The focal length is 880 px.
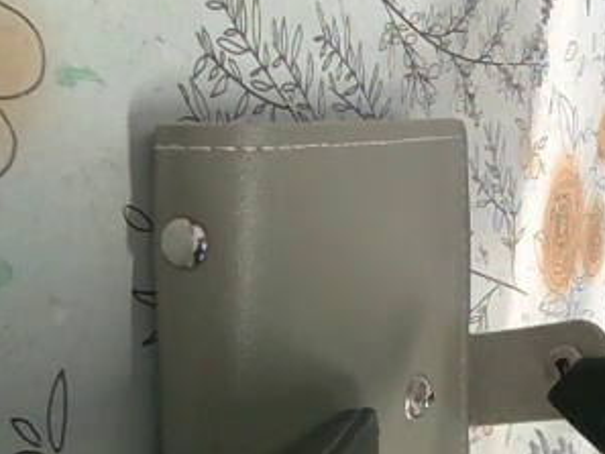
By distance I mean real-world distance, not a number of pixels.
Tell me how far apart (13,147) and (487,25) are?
0.140m

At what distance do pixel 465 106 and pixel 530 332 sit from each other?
2.40 inches

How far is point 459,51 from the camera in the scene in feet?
0.678

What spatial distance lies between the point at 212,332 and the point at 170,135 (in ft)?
0.087

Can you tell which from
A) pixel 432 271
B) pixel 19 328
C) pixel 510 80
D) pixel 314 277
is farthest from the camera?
pixel 510 80

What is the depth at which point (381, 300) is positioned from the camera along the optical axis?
0.496 ft

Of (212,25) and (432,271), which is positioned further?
(432,271)

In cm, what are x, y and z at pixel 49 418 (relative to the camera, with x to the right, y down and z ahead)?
(-3.0, 2.4, 11.6)

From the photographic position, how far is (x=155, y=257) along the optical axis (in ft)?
0.416

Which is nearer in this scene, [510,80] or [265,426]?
[265,426]

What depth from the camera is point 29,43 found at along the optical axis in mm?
111

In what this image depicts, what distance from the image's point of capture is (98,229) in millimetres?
121

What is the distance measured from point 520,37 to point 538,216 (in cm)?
5.5

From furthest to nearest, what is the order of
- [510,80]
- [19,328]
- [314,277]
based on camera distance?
[510,80], [314,277], [19,328]

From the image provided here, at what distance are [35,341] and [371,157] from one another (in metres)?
0.059

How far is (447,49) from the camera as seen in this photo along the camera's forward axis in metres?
0.201

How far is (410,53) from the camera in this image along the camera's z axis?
18.7 centimetres

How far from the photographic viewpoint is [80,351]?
0.391ft

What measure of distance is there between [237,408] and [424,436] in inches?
2.22

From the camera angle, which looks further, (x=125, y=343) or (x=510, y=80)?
(x=510, y=80)

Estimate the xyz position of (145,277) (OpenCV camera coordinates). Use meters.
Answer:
(-0.021, 0.007, 0.128)

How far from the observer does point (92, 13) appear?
11.9 centimetres

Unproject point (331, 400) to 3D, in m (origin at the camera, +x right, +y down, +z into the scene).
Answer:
(0.005, 0.028, 0.142)
